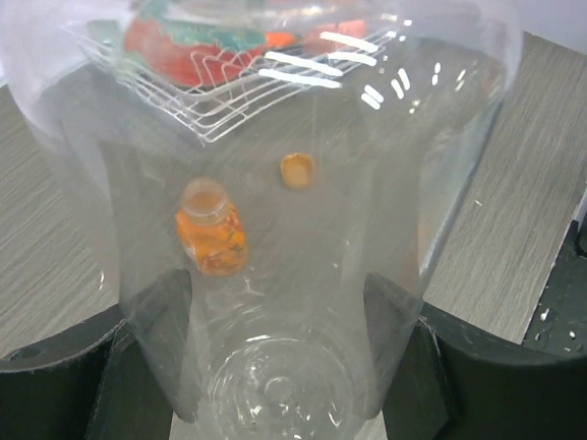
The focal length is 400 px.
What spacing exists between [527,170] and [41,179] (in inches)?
23.06

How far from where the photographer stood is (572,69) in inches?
23.54

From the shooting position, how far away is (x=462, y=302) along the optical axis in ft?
1.31

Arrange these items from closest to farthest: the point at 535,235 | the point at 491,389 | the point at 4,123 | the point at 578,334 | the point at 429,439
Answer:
1. the point at 491,389
2. the point at 429,439
3. the point at 578,334
4. the point at 535,235
5. the point at 4,123

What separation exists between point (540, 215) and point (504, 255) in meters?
0.08

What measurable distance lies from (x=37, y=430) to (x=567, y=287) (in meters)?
0.48

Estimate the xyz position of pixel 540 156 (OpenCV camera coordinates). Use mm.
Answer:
(311, -79, 505)

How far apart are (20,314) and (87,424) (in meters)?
0.39

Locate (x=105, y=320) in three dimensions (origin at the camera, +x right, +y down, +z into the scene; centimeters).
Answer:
(-4.5, 2.4, 9.3)

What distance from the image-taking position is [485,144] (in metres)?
0.52

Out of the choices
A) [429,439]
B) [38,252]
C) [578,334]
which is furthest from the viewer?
[38,252]

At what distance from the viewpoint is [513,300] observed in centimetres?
40.3

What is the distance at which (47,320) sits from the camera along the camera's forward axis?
1.234 ft

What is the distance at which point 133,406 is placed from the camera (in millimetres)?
88

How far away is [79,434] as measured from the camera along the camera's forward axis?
65 mm

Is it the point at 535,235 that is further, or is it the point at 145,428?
the point at 535,235

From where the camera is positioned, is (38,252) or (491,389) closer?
(491,389)

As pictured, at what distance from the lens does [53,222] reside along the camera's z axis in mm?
433

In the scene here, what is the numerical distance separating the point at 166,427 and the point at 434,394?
7.7 cm

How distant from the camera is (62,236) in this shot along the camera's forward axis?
0.42 meters

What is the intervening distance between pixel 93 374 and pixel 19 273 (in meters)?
0.41

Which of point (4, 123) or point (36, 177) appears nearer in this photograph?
point (36, 177)

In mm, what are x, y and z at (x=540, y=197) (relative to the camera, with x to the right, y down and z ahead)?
(291, -26, 471)
